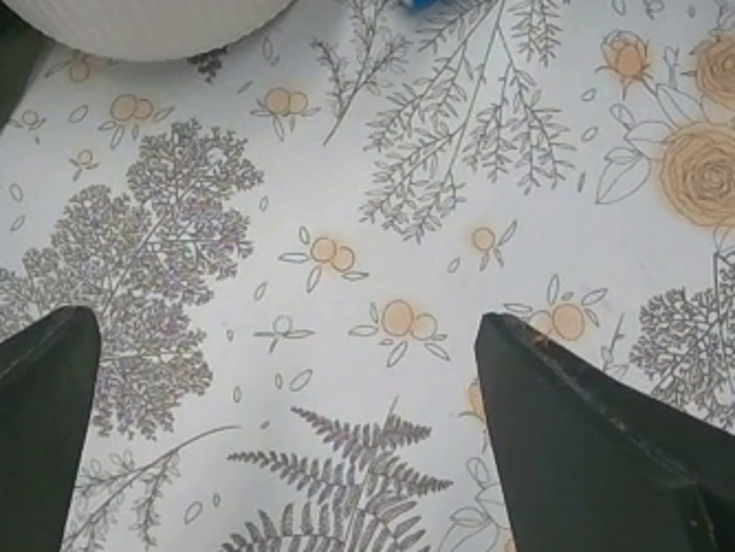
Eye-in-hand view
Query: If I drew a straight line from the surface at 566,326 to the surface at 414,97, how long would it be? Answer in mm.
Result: 101 mm.
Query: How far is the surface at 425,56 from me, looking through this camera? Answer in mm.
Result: 332 mm.
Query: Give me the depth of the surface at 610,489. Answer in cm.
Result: 9.3 cm.
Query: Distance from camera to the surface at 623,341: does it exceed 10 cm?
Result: Yes.
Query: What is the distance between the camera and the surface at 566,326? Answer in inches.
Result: 12.5 in.
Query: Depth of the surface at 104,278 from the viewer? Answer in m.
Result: 0.315 m.
